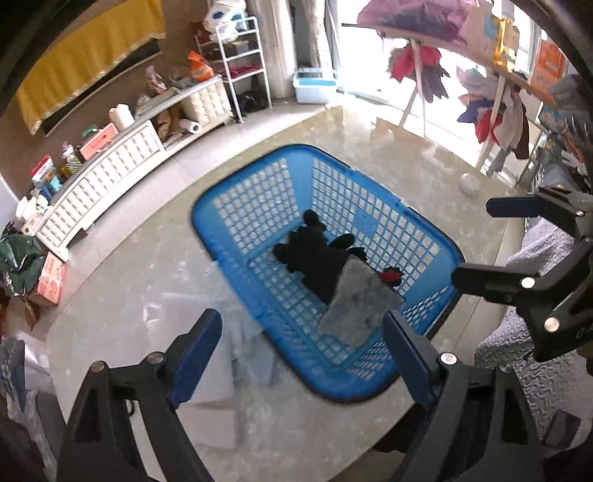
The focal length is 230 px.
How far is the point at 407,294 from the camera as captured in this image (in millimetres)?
261

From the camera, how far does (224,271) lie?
19.5 centimetres

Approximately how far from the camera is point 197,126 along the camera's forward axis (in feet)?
4.446

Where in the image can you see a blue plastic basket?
[256, 297]

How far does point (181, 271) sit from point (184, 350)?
333 mm

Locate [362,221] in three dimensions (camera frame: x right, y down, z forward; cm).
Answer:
(7.9, -3.5, 27.7)

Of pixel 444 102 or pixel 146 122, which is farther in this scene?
pixel 444 102

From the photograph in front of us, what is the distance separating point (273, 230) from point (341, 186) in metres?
0.133

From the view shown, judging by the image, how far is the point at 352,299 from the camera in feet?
0.840

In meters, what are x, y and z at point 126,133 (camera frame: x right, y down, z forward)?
(-1.102, -0.733, 0.992)

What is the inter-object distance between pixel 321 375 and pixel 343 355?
130 mm

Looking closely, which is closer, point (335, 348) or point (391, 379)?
point (391, 379)

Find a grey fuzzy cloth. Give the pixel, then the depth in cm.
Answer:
(356,312), 25.8 cm

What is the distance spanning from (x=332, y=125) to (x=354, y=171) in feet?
1.301

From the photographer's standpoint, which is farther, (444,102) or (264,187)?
(444,102)

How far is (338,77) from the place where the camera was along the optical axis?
5.011 feet

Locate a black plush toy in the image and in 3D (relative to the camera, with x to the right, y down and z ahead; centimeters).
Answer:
[315,256], at (2.0, 1.0, 28.3)

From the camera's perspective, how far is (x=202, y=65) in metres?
1.058

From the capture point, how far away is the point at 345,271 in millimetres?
253

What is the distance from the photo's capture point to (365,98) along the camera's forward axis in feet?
5.337
